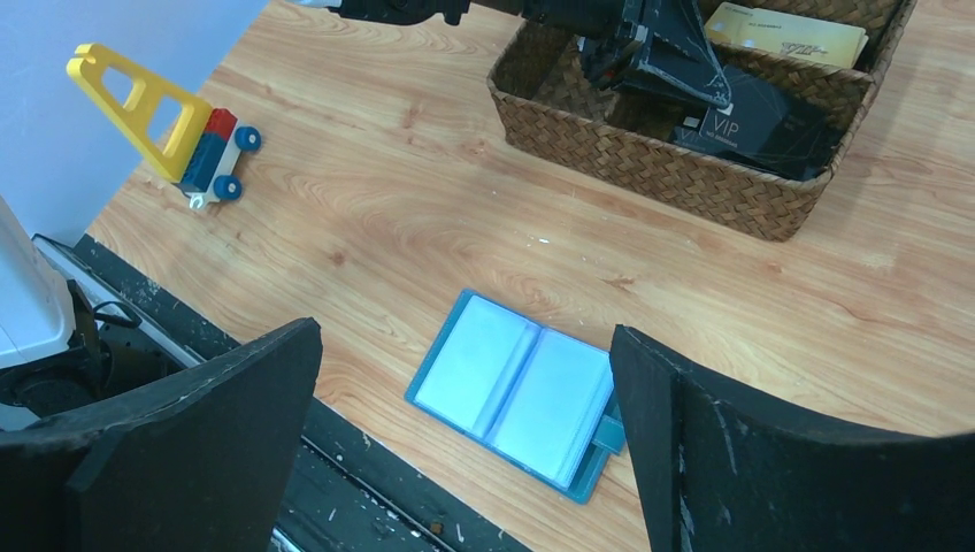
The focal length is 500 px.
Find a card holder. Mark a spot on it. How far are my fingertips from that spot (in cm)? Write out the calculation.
Where the fingertips would meet: pixel (462, 333), depth ≈ 14.9 cm
Card holder: pixel (513, 382), depth ≈ 37.3 cm
Forward = object depth - fingertip depth = 37.3 - 14.9 = 22.4 cm
Right of the fingertips ≈ 2.9 cm
Down from the fingertips ≈ 6.4 cm
Straight-line distance = √(forward² + right² + down²) = √(22.4² + 2.9² + 6.4²) = 23.5 cm
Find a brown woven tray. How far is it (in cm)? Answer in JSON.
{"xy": [597, 131], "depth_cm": 36.8}
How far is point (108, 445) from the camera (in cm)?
6.6
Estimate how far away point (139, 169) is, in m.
0.61
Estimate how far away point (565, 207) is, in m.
0.43
